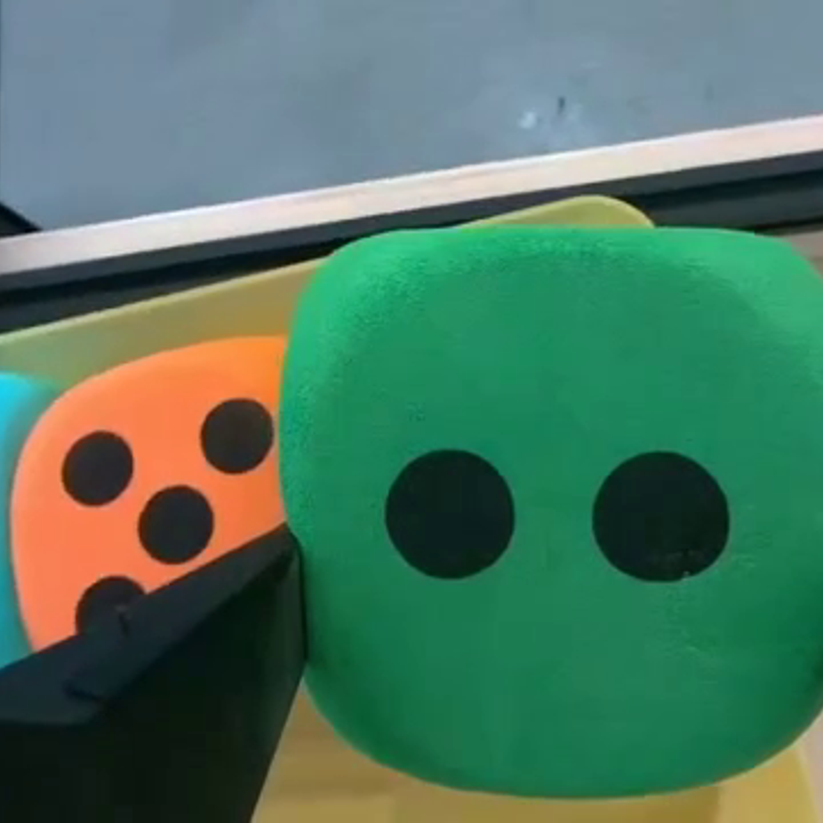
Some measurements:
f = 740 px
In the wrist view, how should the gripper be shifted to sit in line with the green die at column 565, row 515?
left by 0.1 inches / up by 0.5 inches
